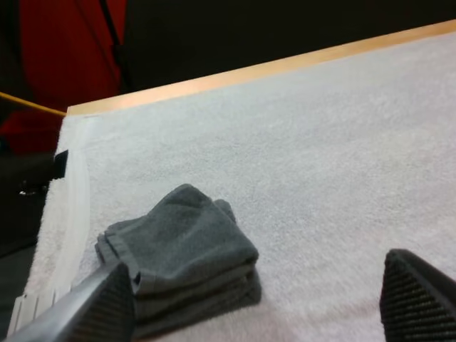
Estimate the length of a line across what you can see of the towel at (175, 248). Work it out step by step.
Actual size ≈ 14.7 cm
Endpoints: (156, 205), (207, 317)
Size in the image = √((207 - 156)² + (317 - 205)²) = 123 px
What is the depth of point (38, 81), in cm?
129.1
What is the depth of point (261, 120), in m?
0.728
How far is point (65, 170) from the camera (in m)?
0.711
